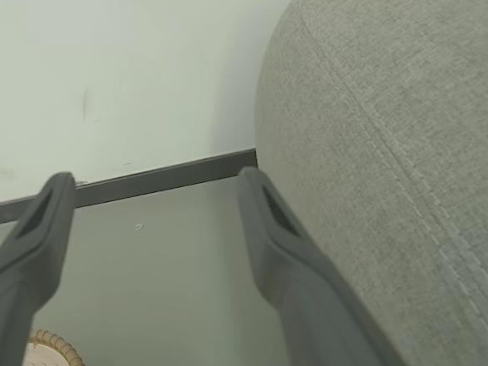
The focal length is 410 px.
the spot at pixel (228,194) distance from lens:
608 mm.
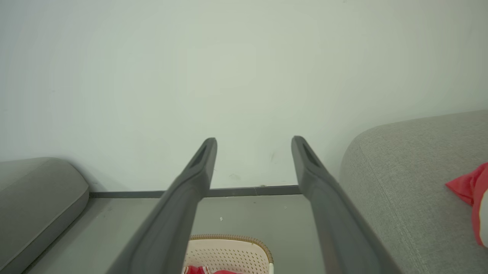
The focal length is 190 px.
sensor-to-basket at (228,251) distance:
498 mm.
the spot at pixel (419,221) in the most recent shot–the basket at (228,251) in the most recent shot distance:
428 mm.
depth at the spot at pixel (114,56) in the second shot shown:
582 mm.
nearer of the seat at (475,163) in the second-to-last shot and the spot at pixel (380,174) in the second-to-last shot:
The seat at (475,163) in the second-to-last shot.
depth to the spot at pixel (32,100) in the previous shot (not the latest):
464 mm.
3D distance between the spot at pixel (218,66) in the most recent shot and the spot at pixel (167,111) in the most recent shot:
252 mm.
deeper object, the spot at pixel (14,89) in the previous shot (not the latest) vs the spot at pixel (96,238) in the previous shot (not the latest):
The spot at pixel (96,238) in the previous shot (not the latest).
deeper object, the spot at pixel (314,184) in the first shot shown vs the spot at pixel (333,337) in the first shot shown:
The spot at pixel (314,184) in the first shot shown.
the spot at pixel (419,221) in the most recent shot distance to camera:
219 mm.
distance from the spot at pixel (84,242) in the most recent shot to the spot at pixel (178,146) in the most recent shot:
607 mm.
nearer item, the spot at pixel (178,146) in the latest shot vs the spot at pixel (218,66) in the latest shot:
The spot at pixel (218,66) in the latest shot.
